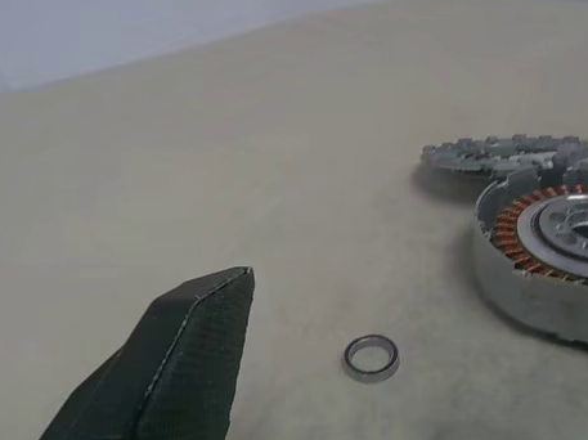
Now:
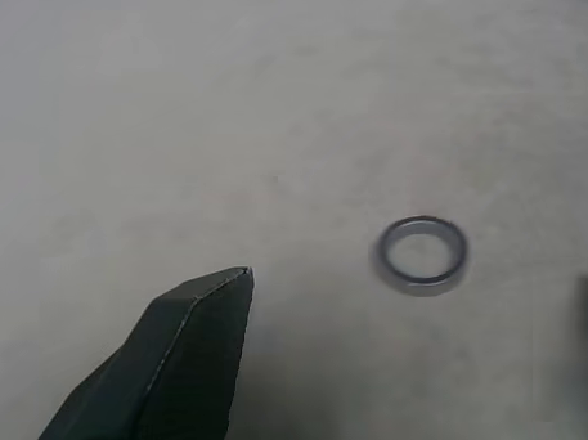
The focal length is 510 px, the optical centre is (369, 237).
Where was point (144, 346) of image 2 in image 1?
on the gripper
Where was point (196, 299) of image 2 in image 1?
on the gripper
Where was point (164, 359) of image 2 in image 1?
on the gripper
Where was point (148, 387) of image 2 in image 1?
on the gripper
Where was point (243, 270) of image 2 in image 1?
on the gripper
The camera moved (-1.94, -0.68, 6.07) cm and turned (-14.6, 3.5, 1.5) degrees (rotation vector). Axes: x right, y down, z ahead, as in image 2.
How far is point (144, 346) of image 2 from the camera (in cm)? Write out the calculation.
Match in image 1: it moves with the camera, so can't triangulate
Depth ≈ 6.7 cm
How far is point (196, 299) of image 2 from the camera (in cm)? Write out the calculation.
Match in image 1: it moves with the camera, so can't triangulate
Depth ≈ 7.7 cm
